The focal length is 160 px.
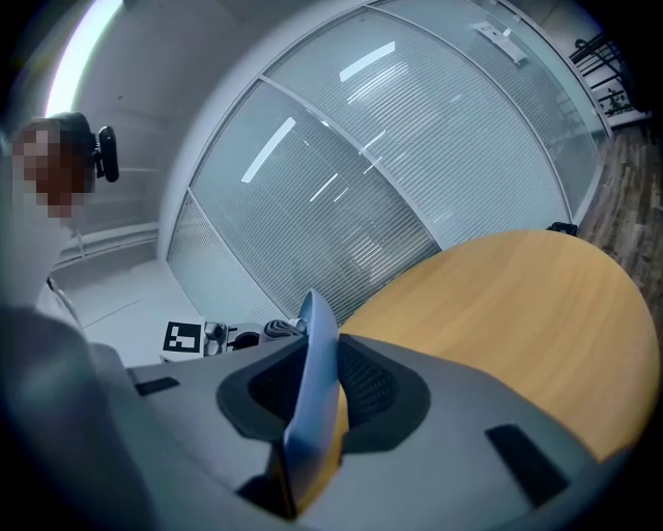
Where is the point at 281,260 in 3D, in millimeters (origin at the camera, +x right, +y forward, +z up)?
(-326, 1005, -1)

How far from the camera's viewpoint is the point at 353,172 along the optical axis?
2.499 ft

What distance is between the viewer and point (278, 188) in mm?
881

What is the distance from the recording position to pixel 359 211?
0.81 metres

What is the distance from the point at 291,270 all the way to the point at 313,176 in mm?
588

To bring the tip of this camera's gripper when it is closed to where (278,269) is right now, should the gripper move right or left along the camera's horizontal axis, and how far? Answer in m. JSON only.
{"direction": "left", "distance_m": 0.349}

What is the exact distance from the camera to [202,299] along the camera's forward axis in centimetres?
136.0

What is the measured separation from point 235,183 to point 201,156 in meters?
0.52

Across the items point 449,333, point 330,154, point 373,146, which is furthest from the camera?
point 330,154

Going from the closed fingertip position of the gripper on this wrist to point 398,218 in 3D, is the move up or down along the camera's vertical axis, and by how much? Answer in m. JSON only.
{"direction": "up", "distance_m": 0.276}

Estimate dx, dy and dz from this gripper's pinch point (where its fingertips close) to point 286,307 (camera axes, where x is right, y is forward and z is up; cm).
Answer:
(-31.7, 99.0, -29.0)

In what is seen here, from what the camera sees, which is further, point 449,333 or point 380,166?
point 380,166

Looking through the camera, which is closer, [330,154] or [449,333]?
[449,333]

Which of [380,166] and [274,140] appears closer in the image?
[380,166]

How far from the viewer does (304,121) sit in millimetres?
733

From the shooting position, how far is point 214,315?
137.0cm

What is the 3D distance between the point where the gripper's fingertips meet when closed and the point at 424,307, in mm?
471

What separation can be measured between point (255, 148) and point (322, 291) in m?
1.05

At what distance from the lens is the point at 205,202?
1048mm

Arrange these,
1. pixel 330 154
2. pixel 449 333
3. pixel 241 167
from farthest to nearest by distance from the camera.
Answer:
pixel 241 167 > pixel 330 154 > pixel 449 333

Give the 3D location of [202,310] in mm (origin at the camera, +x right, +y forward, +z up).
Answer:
(-1437, 1420, -560)

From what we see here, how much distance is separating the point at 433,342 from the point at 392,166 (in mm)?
786

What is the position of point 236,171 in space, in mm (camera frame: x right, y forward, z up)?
(-660, 915, 627)

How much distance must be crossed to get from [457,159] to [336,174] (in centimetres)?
66.5

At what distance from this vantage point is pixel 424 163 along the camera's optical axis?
0.65 metres

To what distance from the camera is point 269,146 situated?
81.9 centimetres

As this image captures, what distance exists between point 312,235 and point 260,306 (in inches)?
28.06
